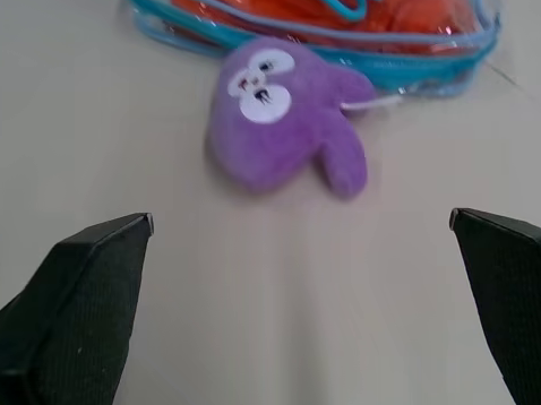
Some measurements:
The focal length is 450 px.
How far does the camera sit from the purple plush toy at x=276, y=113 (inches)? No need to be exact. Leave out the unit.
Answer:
8
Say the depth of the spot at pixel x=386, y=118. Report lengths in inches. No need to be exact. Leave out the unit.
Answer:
11
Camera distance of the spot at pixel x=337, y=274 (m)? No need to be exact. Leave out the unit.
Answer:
0.21
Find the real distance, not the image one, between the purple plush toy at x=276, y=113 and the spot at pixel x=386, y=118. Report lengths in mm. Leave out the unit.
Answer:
95
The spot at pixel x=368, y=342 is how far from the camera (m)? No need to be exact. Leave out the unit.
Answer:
0.19
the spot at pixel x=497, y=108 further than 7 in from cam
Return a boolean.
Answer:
True
